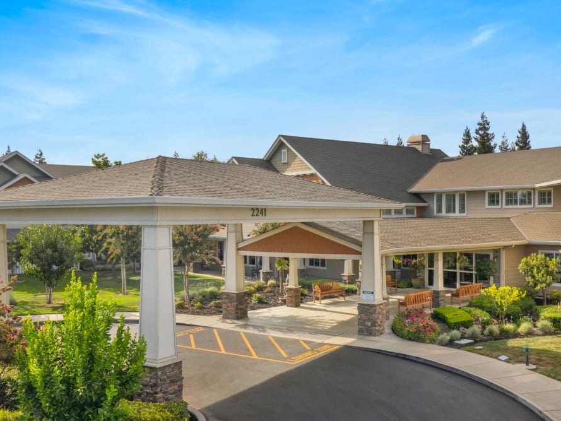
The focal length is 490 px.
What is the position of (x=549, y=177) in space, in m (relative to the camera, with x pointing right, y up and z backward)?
(15.50, 1.92, -28.55)

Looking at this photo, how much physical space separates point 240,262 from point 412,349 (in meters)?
8.90

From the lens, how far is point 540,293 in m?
25.5

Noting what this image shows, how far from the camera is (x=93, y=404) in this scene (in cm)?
826

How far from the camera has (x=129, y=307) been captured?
2587 cm

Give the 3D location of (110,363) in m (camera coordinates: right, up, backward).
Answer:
(-2.85, -2.58, -8.25)

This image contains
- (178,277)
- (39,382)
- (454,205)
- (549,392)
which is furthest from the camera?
(178,277)

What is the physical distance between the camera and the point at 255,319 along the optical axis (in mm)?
22878

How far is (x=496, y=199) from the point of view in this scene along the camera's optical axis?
3073cm

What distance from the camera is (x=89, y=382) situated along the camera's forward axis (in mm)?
8025

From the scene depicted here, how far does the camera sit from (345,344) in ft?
59.4

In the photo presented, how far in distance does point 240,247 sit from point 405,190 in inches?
651

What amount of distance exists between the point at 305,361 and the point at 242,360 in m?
2.07

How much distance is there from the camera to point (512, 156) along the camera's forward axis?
34.1m

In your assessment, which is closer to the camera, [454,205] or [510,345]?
[510,345]

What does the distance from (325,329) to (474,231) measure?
11.3 meters

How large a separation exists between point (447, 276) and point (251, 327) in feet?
46.7

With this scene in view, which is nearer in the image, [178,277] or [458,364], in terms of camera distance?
[458,364]

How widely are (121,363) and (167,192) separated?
426 centimetres

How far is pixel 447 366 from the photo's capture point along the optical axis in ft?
49.5

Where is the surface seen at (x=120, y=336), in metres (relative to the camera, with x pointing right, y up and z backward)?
(-2.75, -2.17, -8.44)

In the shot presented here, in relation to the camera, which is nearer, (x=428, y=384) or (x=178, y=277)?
(x=428, y=384)

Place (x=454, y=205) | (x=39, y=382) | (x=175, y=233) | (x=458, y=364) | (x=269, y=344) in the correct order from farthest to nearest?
(x=454, y=205) > (x=175, y=233) > (x=269, y=344) > (x=458, y=364) > (x=39, y=382)
